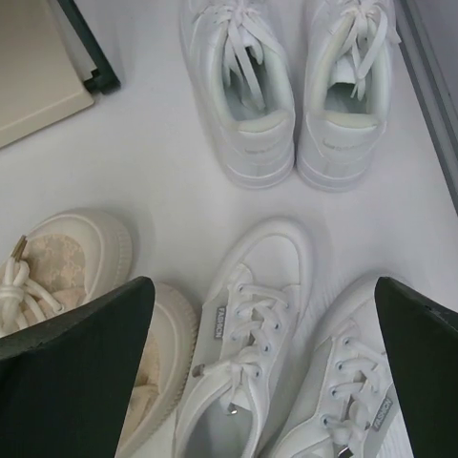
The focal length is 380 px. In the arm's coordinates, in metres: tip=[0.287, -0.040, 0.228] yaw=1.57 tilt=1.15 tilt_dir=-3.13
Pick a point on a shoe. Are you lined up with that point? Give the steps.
Shoe: pixel (257, 301)
Where the gripper would land, going straight down: (268, 309)
Gap right in the image ≈ -0.009 m
Gap up in the image ≈ 0.007 m
Image right, in the arm's axes = (cos(yaw), sin(yaw)) = (cos(1.57), sin(1.57)) = (0.001, 1.000)
Image up, in the arm's axes = (-sin(yaw), cos(yaw)) = (-1.000, 0.001)
Move = gap right * image right + gap up * image up = -0.009 * (0.001, 1.000) + 0.007 * (-1.000, 0.001) = (-0.007, -0.009) m
Goal = tip + move = (0.287, -0.040) + (-0.007, -0.009) = (0.280, -0.049) m
Length of the move = sqrt((-0.007)^2 + (-0.009)^2) = 0.011 m
Lined up (within 0.02 m)? 0.011 < 0.02, so yes
